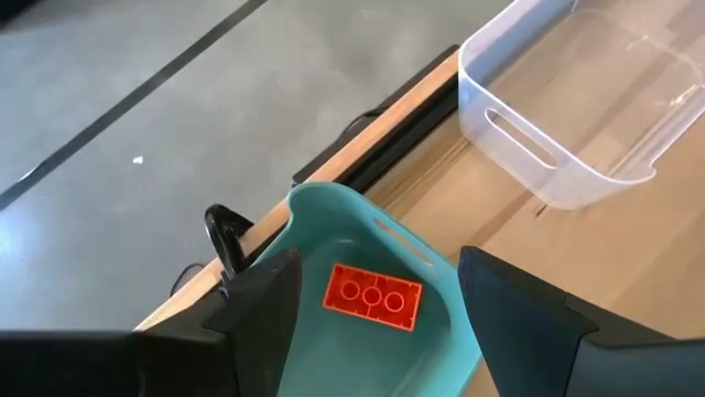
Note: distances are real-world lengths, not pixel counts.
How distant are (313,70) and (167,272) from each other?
92.0 centimetres

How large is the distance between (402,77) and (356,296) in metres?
1.204

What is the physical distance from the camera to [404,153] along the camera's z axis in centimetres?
31.2

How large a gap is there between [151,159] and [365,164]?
53.40 inches

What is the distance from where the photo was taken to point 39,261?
1311 mm

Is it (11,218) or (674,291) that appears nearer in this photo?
(674,291)

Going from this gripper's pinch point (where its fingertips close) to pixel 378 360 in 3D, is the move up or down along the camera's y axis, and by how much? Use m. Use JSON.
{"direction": "down", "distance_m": 0.097}

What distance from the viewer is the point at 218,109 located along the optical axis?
4.629 feet

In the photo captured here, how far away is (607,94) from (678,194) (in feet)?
0.318

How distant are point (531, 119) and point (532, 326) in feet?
0.912

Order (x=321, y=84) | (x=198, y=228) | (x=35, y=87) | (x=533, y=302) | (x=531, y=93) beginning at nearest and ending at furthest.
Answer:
1. (x=533, y=302)
2. (x=531, y=93)
3. (x=198, y=228)
4. (x=321, y=84)
5. (x=35, y=87)

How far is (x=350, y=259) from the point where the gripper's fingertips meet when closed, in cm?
17.8

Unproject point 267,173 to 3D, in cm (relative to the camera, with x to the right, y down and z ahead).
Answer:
(-31.5, -10.1, 128.0)

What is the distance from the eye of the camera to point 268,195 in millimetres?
1252

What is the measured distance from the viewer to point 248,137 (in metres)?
1.345

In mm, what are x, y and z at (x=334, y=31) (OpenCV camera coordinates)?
(-85, -698, 1456)

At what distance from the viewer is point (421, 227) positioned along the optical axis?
290mm

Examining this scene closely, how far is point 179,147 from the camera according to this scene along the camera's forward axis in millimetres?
1380

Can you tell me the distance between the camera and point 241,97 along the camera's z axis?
1.412 m

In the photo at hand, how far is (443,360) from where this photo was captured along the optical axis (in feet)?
0.817

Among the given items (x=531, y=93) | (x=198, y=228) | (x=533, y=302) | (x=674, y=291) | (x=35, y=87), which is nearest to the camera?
(x=533, y=302)

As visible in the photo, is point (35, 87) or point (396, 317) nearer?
point (396, 317)

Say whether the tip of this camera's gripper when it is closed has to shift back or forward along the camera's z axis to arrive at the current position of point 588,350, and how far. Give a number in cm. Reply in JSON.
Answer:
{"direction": "back", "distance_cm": 5.3}

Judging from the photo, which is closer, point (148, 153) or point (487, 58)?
point (487, 58)

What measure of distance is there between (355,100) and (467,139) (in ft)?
3.503

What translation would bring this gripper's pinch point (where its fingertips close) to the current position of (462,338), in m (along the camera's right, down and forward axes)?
(0.061, 0.072, 0.128)

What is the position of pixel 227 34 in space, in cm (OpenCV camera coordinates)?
(-55.5, -72.6, 154.1)
